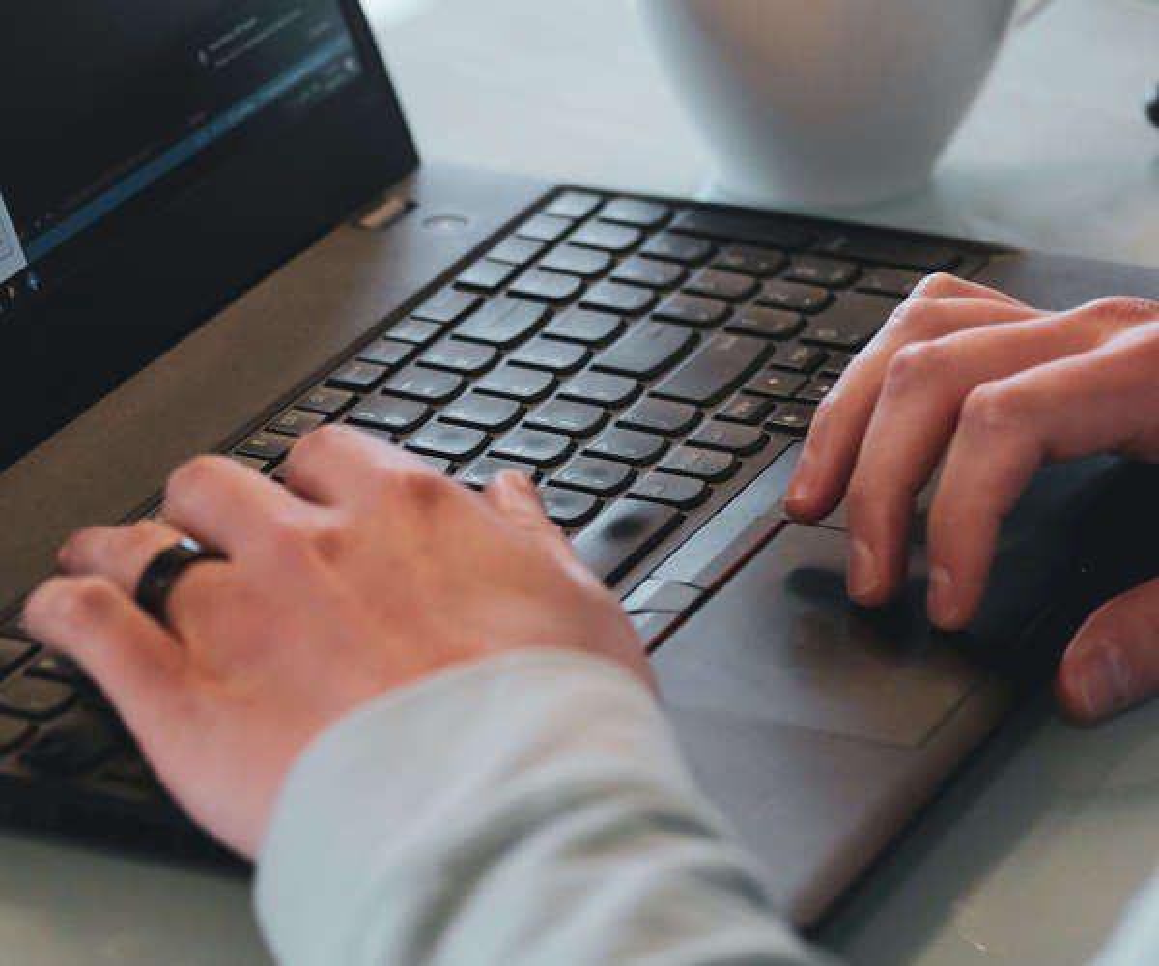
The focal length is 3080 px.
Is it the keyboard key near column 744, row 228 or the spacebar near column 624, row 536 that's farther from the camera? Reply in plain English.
The keyboard key is the more distant one.
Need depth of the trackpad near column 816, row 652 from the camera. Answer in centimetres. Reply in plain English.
The trackpad near column 816, row 652 sits about 63.4 cm away.
